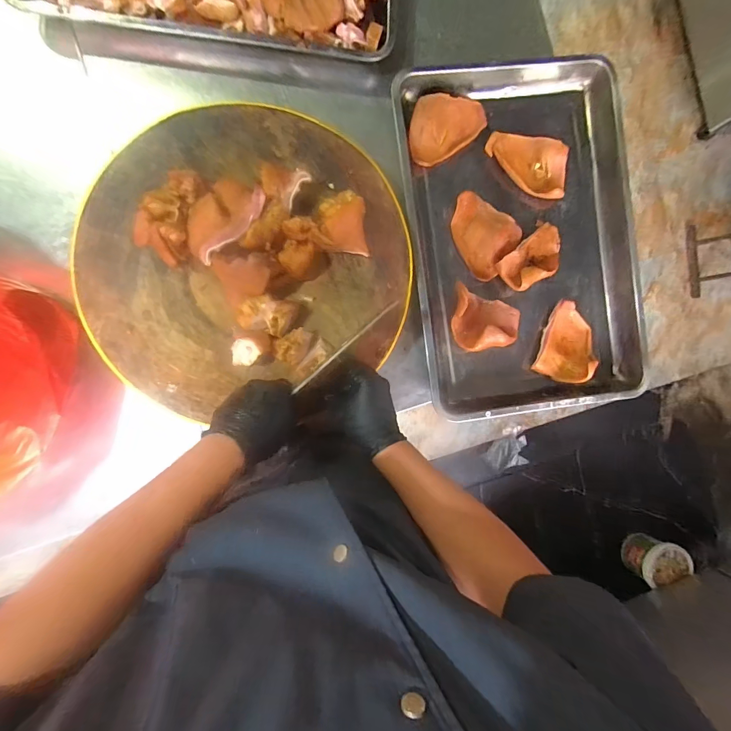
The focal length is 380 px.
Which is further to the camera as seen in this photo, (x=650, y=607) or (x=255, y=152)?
(x=650, y=607)

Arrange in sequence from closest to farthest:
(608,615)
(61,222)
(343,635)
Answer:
(343,635)
(608,615)
(61,222)

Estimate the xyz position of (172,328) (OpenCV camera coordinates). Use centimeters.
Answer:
(-28.1, -5.3, 55.4)

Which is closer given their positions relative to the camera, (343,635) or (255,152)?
(343,635)

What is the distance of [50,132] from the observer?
60.2 centimetres

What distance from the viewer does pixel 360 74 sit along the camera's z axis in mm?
675

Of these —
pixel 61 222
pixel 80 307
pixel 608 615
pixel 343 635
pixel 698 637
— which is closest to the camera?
pixel 343 635

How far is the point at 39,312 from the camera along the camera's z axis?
1.865 feet

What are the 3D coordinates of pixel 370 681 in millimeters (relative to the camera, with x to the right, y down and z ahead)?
(3, 172, 207)

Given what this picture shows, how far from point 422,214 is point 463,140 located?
5.72 inches

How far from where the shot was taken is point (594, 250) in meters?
0.69

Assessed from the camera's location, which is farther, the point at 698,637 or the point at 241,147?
the point at 698,637

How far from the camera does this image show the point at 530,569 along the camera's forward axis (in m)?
0.37

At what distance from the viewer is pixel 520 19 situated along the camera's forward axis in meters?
0.69

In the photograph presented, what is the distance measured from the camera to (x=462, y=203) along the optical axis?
663 mm

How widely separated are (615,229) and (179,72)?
31.06 inches

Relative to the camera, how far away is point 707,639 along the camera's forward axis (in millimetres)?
1327

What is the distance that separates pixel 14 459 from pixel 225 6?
2.398 feet

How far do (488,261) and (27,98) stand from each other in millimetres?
783

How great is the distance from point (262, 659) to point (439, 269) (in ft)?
1.94

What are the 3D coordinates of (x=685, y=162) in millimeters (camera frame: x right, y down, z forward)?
(1301, -827, 1548)

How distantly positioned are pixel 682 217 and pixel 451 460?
53.53 inches

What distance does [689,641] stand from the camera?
1352mm
